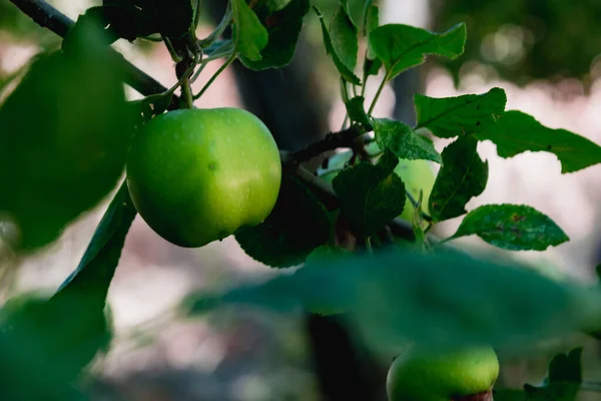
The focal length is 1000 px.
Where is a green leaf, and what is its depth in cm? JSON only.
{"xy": [512, 228], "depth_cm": 50.5}
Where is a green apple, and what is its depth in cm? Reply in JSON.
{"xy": [204, 173], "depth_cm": 44.6}
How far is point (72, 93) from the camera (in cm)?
25.7
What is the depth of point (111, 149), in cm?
26.0
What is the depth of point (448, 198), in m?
0.507
